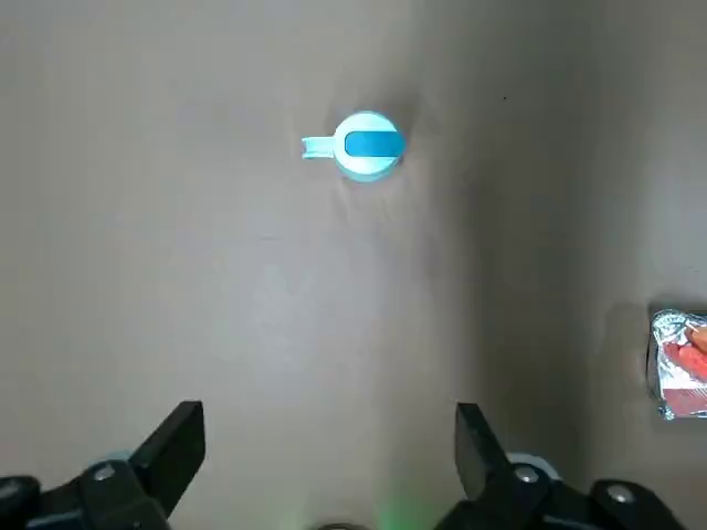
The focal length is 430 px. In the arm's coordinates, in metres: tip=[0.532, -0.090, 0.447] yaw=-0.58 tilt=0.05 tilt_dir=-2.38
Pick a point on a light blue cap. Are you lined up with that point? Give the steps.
Light blue cap: pixel (367, 146)
Spot straight below the gripper: (358, 250)
Offset right in the picture ≈ 0.012 m
Offset up in the picture ≈ 0.119 m
Picture right, in the arm's axes = (cos(yaw), sin(yaw)) = (cos(-0.58), sin(-0.58)) = (0.836, -0.548)
Picture up, in the arm's axes = (-sin(yaw), cos(yaw)) = (0.548, 0.836)
Move = offset right * picture right + offset up * picture up = 0.012 * (0.836, -0.548) + 0.119 * (0.548, 0.836) = (0.075, 0.093) m
Target = tip + move = (0.532, -0.090) + (0.075, 0.093) = (0.607, 0.003) m
Distance to move = sqrt(0.075^2 + 0.093^2) = 0.119 m
Lined up (within 0.02 m)? 0.119 >= 0.02, so no
